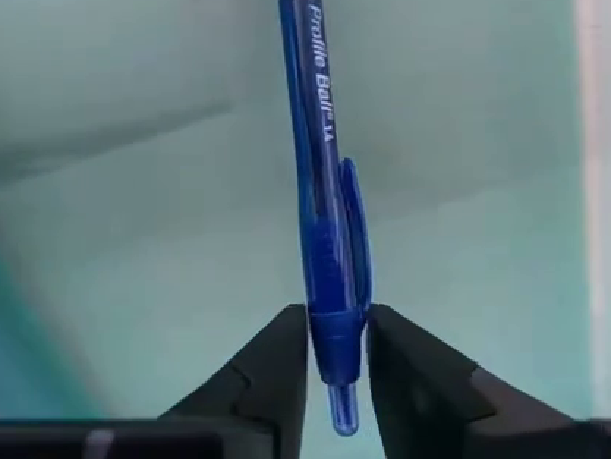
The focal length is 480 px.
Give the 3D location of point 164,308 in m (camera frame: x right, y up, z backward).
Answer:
(-0.045, -0.025, -0.151)

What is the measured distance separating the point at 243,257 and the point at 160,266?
0.026 meters

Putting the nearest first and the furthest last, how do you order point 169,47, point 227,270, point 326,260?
point 326,260, point 169,47, point 227,270

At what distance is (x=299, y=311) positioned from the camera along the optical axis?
9.9 cm

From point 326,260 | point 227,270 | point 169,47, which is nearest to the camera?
point 326,260

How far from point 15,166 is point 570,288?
6.88 inches

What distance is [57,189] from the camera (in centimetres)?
13.4

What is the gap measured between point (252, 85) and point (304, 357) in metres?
0.076

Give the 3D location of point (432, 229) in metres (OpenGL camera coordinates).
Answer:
(0.039, 0.000, -0.145)

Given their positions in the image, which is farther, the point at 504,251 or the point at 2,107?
the point at 504,251

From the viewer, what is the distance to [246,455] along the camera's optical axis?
3.5cm

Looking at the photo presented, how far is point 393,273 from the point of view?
151mm

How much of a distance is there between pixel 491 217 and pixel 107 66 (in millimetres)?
116

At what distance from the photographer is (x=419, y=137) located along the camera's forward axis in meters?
0.134

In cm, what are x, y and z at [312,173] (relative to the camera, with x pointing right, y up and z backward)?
(0.1, 1.1, -9.7)

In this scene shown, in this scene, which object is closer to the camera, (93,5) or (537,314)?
(93,5)

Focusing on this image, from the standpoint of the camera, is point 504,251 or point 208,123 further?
point 504,251

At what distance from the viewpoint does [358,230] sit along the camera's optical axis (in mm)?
104

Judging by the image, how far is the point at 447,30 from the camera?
12.4 cm

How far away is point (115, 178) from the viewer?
0.133 metres

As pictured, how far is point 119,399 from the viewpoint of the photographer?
0.164m

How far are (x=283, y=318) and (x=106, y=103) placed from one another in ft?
0.252

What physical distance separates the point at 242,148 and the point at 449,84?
5.9 cm
